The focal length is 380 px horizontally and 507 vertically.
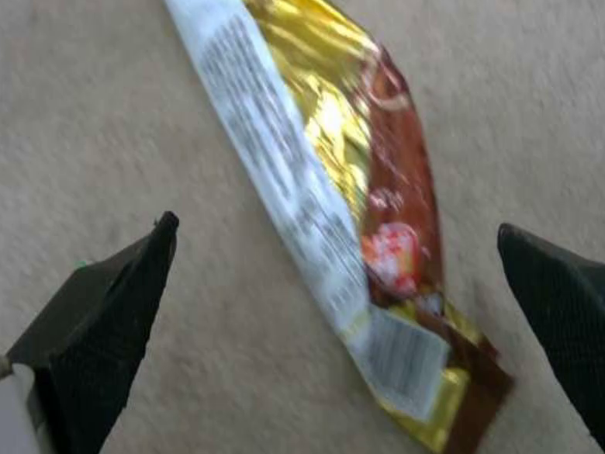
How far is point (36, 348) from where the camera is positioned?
7.1 cm

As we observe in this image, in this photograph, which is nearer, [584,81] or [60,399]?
[60,399]

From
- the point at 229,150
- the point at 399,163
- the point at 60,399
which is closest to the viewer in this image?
the point at 60,399

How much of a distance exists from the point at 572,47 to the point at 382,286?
15.8 centimetres

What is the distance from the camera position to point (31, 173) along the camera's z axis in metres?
0.149

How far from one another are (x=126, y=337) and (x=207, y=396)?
5.4 centimetres

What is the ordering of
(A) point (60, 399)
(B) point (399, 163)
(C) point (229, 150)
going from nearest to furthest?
1. (A) point (60, 399)
2. (B) point (399, 163)
3. (C) point (229, 150)

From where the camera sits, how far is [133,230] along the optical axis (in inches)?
5.85

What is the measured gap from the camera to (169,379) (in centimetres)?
13.7

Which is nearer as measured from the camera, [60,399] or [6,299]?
[60,399]

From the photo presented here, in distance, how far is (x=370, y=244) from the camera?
0.428 feet

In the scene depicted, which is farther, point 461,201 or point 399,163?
point 461,201

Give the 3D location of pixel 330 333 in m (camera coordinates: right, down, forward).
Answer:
(0.011, 0.032, 0.148)

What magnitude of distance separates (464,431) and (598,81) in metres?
0.162

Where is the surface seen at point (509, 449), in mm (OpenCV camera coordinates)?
(83, 67, 145)

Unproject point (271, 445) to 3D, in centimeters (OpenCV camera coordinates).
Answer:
(-1.2, 6.0, 13.6)

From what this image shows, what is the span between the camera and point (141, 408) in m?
0.134

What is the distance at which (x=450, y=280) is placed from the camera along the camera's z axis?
0.518 feet

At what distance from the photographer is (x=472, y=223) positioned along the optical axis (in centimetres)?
16.5

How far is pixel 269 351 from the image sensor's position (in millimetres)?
144

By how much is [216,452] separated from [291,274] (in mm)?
56

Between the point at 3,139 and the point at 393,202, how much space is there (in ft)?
0.502
